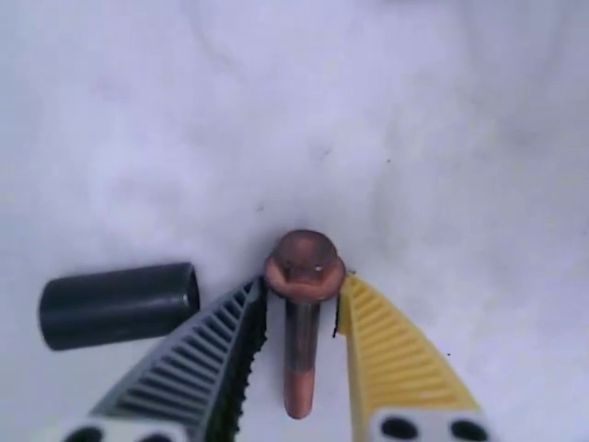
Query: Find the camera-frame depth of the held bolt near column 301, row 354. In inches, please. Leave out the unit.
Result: 4.6
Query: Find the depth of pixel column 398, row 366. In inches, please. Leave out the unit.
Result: 3.5
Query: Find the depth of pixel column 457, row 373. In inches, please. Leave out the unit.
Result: 6.1
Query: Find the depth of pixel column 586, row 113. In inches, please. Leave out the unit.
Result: 4.3
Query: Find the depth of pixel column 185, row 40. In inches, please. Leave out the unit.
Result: 3.5
